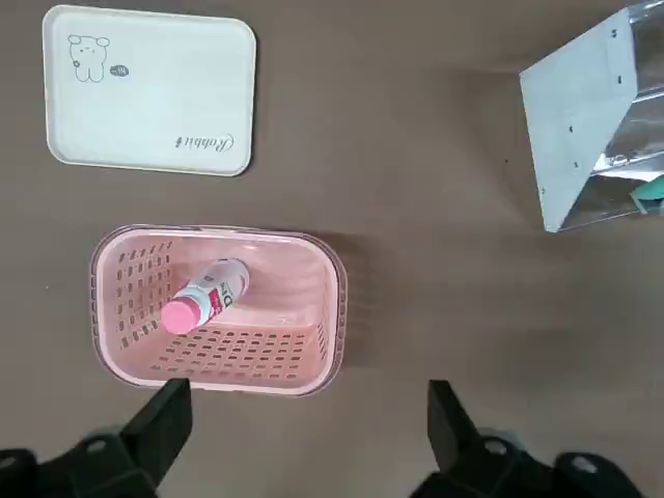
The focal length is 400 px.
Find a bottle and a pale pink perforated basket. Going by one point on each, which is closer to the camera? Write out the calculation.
Bottle: at (211, 293), depth ≈ 47.9 cm
Pale pink perforated basket: at (275, 342), depth ≈ 60.6 cm
Compare the depths: 47.9 < 60.6
Closer: bottle
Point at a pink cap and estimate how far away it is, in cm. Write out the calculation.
Pixel: (181, 313)
Edge pixels: (163, 324), (198, 307)
Apparent size = sqrt((198 - 163)^2 + (324 - 307)^2) = 39 px
Real size ≈ 4.1 cm
Distance = focal length * real size / apparent size = 400 * 4.1 / 39 = 42.1 cm
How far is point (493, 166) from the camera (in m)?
0.607
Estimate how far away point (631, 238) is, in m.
0.620
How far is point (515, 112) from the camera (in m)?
0.593
